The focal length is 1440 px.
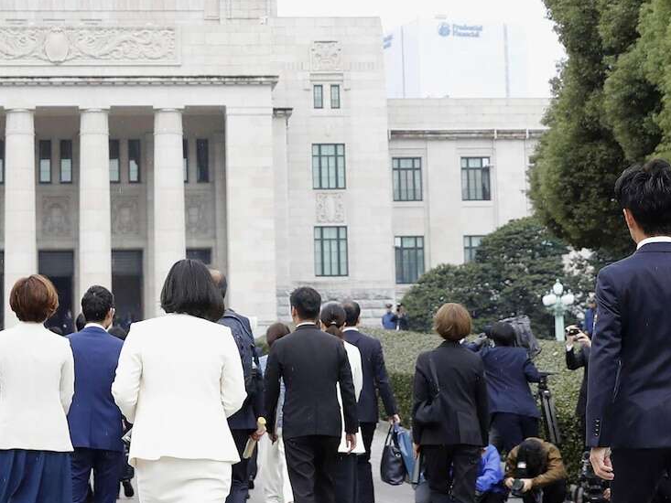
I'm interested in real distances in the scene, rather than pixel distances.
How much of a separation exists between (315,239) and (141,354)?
43.5 m

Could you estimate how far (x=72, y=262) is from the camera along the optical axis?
49.0 metres

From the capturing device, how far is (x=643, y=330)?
6.50 m

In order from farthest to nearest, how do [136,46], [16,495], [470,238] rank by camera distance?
[470,238] > [136,46] > [16,495]

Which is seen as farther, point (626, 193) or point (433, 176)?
point (433, 176)

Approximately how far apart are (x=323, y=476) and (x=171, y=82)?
35112 millimetres

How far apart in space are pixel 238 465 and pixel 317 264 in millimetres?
39897

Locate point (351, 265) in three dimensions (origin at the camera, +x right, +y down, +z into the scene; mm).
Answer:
(532, 498, 50708)

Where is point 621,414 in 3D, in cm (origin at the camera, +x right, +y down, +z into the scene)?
(125, 72, 647)

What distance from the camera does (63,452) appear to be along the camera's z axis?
28.5 feet

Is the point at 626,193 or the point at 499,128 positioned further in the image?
the point at 499,128

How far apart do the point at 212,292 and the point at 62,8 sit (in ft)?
133

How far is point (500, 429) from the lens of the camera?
14147 millimetres

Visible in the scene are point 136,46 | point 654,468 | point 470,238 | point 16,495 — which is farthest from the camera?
point 470,238

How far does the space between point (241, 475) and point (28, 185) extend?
36.0 meters

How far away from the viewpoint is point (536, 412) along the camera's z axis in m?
14.2

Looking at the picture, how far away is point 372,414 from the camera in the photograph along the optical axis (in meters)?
12.9

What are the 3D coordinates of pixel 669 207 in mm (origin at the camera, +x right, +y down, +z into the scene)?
(1501, -199, 6659)

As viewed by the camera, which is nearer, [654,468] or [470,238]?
[654,468]

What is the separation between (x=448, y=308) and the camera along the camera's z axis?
11.1 metres

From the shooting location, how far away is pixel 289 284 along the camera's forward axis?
5005 centimetres

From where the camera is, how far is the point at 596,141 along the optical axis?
30.0 m

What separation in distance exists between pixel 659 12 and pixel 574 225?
21.0 ft
